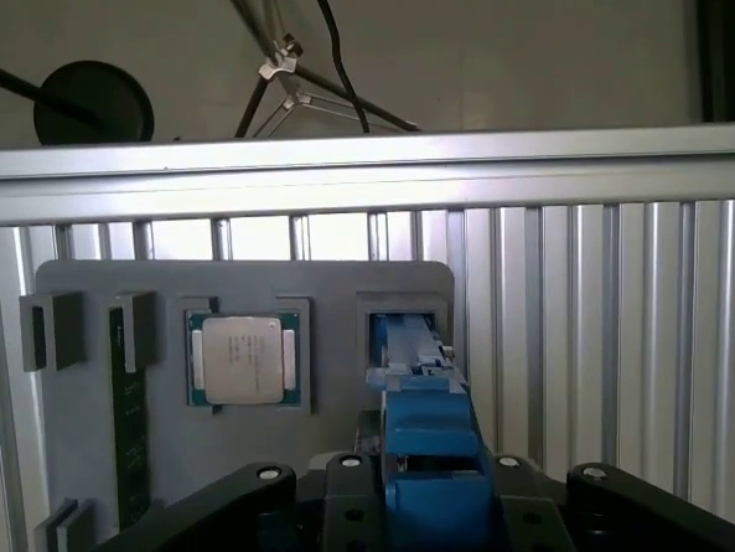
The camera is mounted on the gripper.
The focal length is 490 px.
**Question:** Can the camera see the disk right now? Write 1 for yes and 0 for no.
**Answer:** 1

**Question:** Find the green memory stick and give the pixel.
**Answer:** x=132, y=413

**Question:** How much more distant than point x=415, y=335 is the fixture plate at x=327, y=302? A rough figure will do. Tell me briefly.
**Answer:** 2 in farther.

